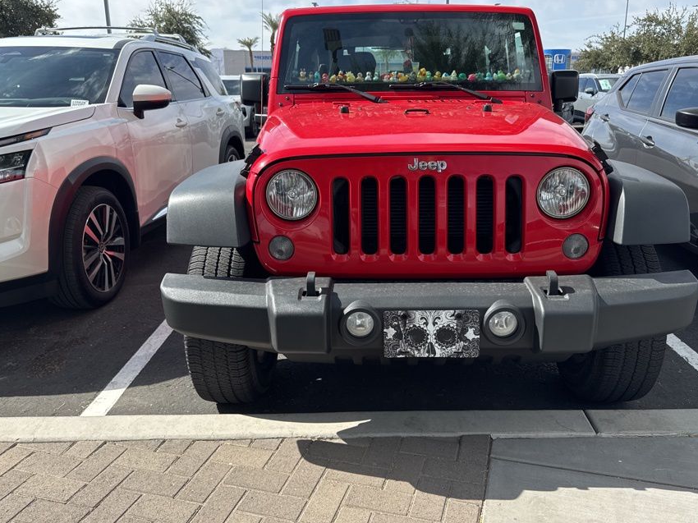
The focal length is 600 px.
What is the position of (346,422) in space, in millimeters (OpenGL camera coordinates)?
(-12, -780, -2947)

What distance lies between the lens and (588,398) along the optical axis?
2977 millimetres

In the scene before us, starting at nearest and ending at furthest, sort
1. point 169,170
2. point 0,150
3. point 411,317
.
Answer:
1. point 411,317
2. point 0,150
3. point 169,170

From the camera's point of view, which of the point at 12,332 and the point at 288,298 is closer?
the point at 288,298

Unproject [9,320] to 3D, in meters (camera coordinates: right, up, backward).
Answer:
(-2.37, -0.41, -4.33)

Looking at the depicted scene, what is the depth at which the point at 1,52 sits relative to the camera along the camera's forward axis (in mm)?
4996

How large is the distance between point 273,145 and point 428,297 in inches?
37.1

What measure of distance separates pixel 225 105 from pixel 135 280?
8.88ft

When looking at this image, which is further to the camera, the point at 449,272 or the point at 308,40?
the point at 308,40

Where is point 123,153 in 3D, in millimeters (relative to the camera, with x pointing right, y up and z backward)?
(-1720, 830, -4664)

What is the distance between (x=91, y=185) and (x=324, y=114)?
2.13 meters

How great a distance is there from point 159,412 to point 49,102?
8.54 feet

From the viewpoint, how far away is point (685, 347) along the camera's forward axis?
3.68 metres

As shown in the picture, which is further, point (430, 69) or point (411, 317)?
point (430, 69)

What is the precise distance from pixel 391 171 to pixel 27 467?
2.02 metres

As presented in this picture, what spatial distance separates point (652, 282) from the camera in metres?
2.32

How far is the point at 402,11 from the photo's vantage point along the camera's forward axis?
379cm

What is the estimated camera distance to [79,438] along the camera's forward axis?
114 inches

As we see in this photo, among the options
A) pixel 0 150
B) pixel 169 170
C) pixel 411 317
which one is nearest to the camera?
pixel 411 317

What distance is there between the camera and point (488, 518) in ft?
7.46

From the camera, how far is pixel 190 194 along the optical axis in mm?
2483

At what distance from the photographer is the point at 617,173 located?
247 centimetres

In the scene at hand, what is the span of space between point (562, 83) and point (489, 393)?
2001 mm
